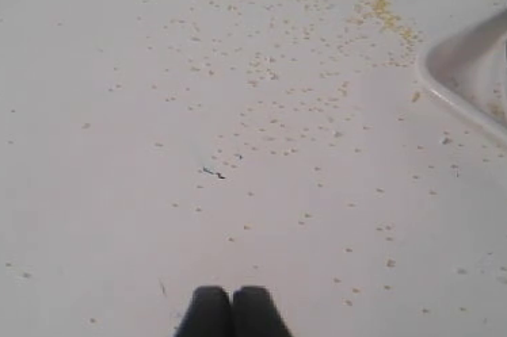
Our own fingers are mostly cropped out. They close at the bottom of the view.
Query: For the tray located at (468, 87), what's the left/right correction for the gripper? (Unit: cm) Use signs: + is left.
Result: -12.6
Query: How far forward until the jaws are level with the tray located at (468, 87)? (Unit: cm)
Result: 23.6
